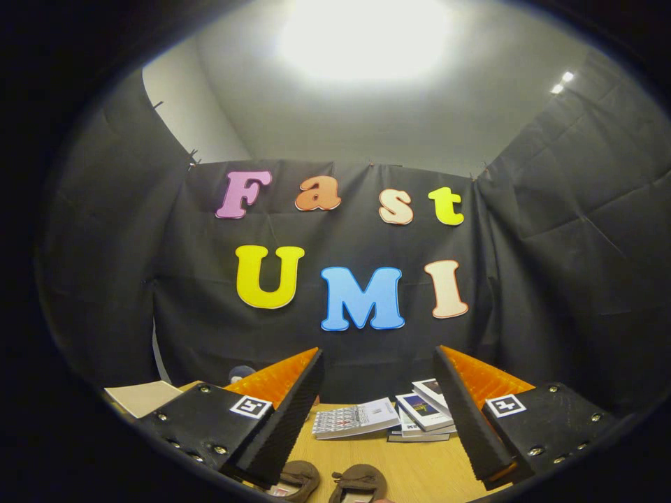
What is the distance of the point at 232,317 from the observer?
3.082 feet

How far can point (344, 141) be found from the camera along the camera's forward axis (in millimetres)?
2319

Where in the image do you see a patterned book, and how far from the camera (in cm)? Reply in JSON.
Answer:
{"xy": [355, 418], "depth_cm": 48.4}

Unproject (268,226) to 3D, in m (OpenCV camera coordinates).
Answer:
(-0.343, -0.143, 1.120)

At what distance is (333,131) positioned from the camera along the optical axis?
2217 mm

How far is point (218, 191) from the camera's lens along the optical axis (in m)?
1.194

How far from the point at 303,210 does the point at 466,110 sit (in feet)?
6.493

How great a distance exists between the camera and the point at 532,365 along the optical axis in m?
0.508

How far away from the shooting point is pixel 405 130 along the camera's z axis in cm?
201.9

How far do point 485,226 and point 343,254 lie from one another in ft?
2.474

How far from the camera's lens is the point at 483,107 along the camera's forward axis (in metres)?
1.444

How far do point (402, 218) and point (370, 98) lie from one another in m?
1.643

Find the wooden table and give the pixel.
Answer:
(416, 468)

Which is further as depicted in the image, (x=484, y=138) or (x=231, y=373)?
(x=484, y=138)

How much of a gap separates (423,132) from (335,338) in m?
2.325

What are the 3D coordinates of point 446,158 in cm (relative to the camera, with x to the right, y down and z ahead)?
(120.9, -125.1, 219.2)

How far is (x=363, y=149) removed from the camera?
2374mm

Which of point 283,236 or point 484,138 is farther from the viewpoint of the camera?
point 484,138

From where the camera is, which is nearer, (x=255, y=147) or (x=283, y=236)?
(x=283, y=236)
